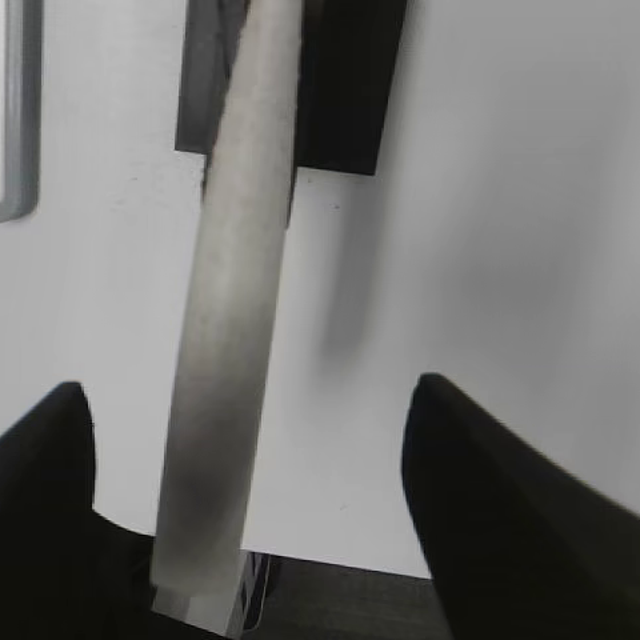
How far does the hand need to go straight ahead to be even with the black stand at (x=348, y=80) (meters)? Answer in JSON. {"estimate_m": 0.15}
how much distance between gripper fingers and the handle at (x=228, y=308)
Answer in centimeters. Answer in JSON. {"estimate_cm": 2}
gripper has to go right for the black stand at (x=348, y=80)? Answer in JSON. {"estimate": true}
